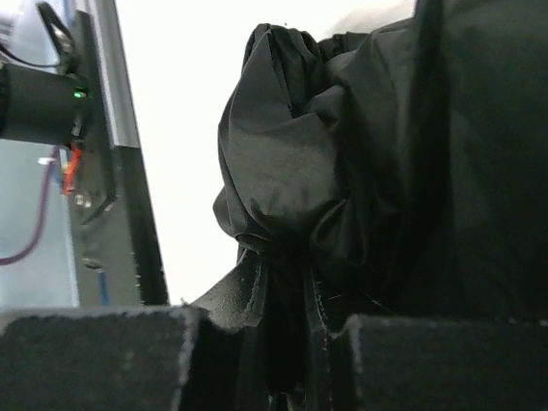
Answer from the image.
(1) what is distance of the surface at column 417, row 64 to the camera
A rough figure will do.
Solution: Approx. 11 cm.
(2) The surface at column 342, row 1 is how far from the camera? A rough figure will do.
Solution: Approx. 16 cm.
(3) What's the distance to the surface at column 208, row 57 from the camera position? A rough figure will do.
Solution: Approx. 23 cm.
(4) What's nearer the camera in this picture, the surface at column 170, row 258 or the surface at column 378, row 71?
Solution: The surface at column 378, row 71.
